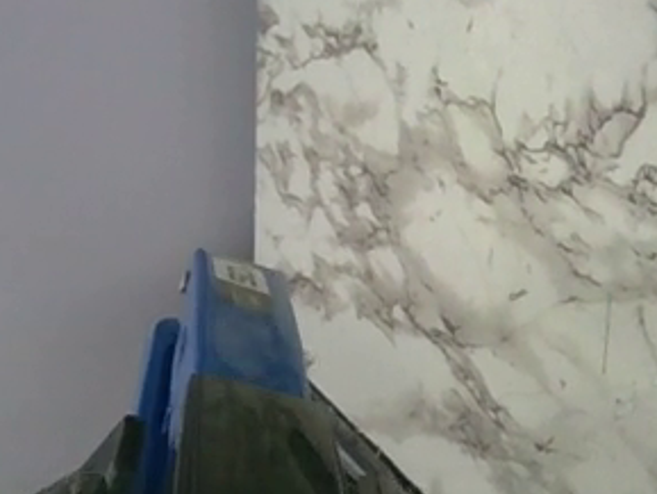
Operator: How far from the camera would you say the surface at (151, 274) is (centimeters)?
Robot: 76.3 cm
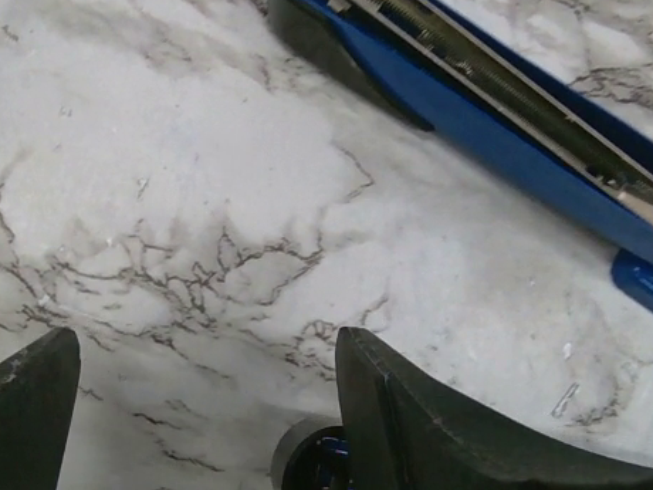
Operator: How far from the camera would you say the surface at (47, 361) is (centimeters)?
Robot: 11.4 cm
